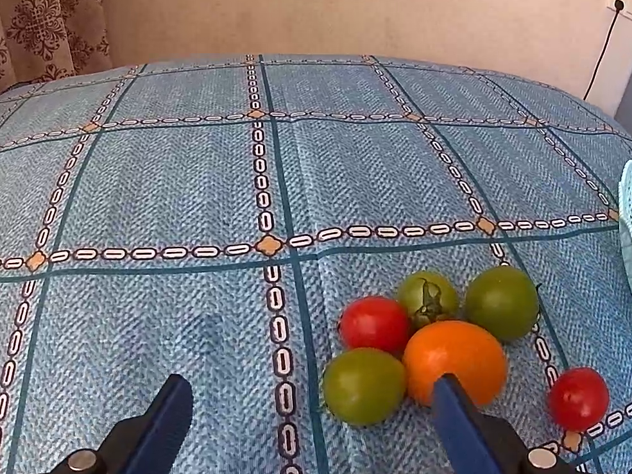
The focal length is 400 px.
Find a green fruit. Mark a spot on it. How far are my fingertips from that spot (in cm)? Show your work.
Where the fingertips would meet: pixel (307, 382), depth ≈ 13.1 cm
Green fruit: pixel (364, 380), depth ≈ 13.0 cm
Forward = object depth − fingertip depth = 13.0 − 13.1 = -0.1 cm
Right of the fingertips ≈ 1.9 cm
Down from the fingertips ≈ 0.0 cm
Total distance = √(forward² + right² + down²) = √((-0.1)² + 1.9² + 0.0²) = 1.9 cm
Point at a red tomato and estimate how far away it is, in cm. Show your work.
Position in the image: (375, 319)
Edges: (340, 319), (410, 326)
Apparent span = √((410 − 340)² + (326 − 319)²) = 70 px
Real span ≈ 2.8 cm
Depth = focal length × real span ÷ apparent span = 400 × 2.8 ÷ 70 = 16.0 cm
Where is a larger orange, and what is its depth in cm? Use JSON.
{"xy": [461, 349], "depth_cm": 13.1}
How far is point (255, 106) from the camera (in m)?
0.282
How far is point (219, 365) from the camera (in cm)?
15.5
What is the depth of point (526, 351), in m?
0.167
